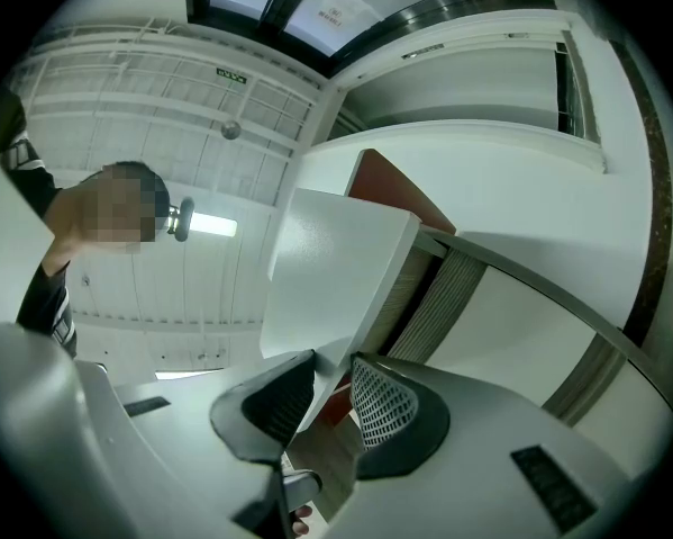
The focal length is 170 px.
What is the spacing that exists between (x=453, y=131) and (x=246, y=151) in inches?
79.78

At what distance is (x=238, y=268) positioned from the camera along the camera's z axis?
85.08 inches

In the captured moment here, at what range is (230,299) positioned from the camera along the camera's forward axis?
2.284m

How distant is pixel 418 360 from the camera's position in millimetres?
169

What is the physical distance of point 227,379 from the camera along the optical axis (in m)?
0.059

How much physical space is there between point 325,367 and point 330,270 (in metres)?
0.066

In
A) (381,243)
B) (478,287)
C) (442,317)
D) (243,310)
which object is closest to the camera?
(381,243)

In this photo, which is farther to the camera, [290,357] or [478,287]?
[478,287]

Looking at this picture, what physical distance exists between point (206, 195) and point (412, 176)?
2.006 m

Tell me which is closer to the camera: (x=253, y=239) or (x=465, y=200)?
(x=465, y=200)

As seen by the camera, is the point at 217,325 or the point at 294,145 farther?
the point at 217,325

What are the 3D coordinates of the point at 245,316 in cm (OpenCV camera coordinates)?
(-151.2, 78.3, 255.6)

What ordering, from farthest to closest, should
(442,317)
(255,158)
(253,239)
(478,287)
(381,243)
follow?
(253,239)
(255,158)
(442,317)
(478,287)
(381,243)

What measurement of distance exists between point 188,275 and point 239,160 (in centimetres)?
157.6

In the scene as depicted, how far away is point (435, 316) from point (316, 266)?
142mm

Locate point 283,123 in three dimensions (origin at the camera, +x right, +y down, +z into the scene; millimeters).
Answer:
(-643, -1788, 1645)

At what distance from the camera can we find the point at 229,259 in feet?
6.696

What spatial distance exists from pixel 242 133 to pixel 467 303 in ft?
7.616

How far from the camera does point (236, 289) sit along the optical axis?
227.0cm

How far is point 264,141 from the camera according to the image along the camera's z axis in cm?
160.5

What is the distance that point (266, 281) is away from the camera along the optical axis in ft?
8.220

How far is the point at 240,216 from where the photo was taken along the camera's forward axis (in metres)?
1.897

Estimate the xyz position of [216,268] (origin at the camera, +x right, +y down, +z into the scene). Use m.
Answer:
(-1.604, -0.018, 1.983)
